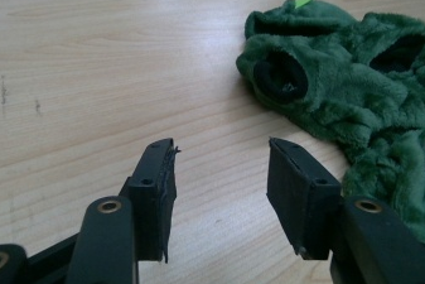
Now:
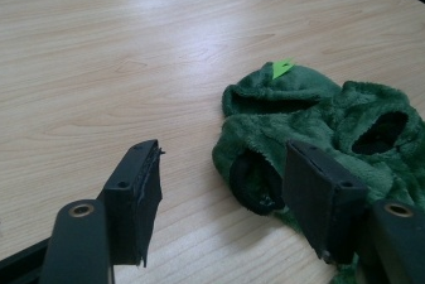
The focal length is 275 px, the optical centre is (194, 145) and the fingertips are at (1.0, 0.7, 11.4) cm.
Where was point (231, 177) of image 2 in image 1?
[255, 78]
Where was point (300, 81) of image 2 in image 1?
[322, 10]
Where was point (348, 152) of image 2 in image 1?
[366, 67]
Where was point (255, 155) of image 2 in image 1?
[278, 55]
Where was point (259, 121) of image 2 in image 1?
[281, 40]
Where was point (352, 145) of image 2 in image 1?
[370, 62]
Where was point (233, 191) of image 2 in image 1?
[258, 89]
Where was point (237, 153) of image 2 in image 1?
[261, 57]
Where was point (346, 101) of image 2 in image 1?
[366, 27]
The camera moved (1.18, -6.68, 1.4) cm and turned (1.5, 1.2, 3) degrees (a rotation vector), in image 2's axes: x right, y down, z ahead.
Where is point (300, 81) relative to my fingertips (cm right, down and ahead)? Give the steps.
Match in image 1: (322, 10)
Lens distortion: small
With the camera's turn undone = (322, 10) rotated by (-1.5, -1.2, -3) degrees = (307, 14)
Disparity in y = 14 − 81 = -67 px
Pixels from centre = 14 − 145 = -131 px
Depth = (focal length × move down − pixels from centre × move ahead) / disparity = (275 × (-6.68) − (-131) × 1.4) / (-67) = (-1837 − (-183.4)) / (-67) = -1653.6 / (-67) = 24.7 cm
Right of the camera = (x − centre x) × depth / focal length = (300 − 194) × 24.7 / 275 = 9.5 cm
Down from the camera = (y − centre y) × depth / focal length = (81 − 145) × 24.7 / 275 = -5.7 cm
Offset = (right, down, depth) − fingertips = (9.5, -5.7, 24.7) − (1.0, 0.7, 11.4) = (8.5, -6.4, 13.3) cm
Would the fingertips close on that exact spot? no
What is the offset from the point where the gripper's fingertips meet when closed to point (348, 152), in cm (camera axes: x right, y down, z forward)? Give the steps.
Match in image 1: (366, 67)
Lens distortion: small
With the camera's turn undone = (366, 67) rotated by (-1.5, -1.2, -3) degrees = (353, 67)
Disparity in y = 67 − 152 = -85 px
Pixels from centre = 67 − 145 = -78 px
Depth = (focal length × move down − pixels from centre × move ahead) / disparity = (275 × (-6.68) − (-78) × 1.4) / (-85) = (-1837 − (-109.2)) / (-85) = -1727.8 / (-85) = 20.3 cm
Right of the camera = (x − centre x) × depth / focal length = (348 − 194) × 20.3 / 275 = 11.4 cm
Down from the camera = (y − centre y) × depth / focal length = (152 − 145) × 20.3 / 275 = 0.5 cm
Offset = (right, down, depth) − fingertips = (11.4, 0.5, 20.3) − (1.0, 0.7, 11.4) = (10.4, -0.2, 8.9) cm
Would the fingertips close on that exact spot? no
